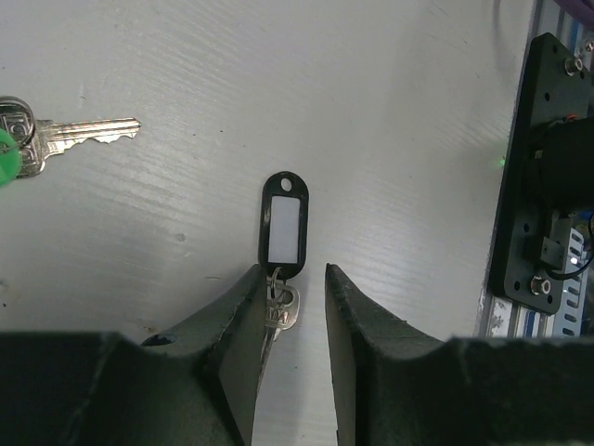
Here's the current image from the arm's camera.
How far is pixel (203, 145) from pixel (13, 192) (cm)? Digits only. 6.8
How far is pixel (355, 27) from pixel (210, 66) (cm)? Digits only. 8.4
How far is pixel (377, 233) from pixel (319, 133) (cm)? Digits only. 6.0
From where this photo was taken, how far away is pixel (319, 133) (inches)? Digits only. 6.9
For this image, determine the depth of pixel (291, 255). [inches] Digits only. 6.5
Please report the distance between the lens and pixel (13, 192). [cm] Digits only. 12.1
